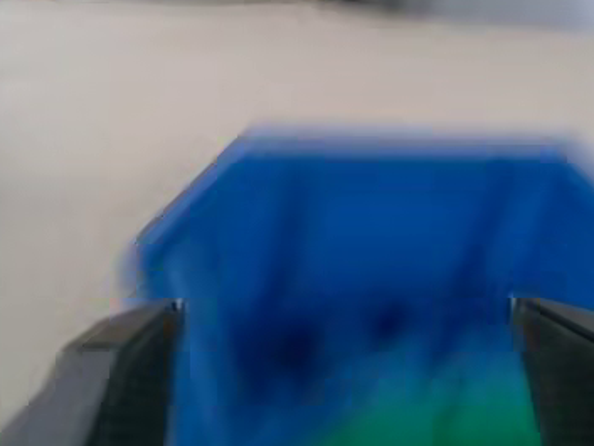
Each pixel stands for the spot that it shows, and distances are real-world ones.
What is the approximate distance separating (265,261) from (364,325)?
6.1cm

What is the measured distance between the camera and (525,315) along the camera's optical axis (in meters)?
0.10

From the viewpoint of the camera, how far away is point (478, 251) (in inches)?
11.55

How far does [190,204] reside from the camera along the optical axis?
8.93 inches

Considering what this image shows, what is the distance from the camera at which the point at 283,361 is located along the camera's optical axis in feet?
0.87

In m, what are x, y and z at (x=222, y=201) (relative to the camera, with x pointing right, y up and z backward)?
(-0.026, 0.007, -0.233)

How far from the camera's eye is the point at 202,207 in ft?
0.76

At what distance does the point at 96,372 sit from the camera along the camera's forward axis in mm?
72

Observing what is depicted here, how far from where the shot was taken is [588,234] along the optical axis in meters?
0.26

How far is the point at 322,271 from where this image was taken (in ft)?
0.88

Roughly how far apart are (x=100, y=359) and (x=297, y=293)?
0.20m

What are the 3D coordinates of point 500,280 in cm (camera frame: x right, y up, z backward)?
(9.3, -2.6, -30.1)

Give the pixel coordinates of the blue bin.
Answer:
(376, 221)
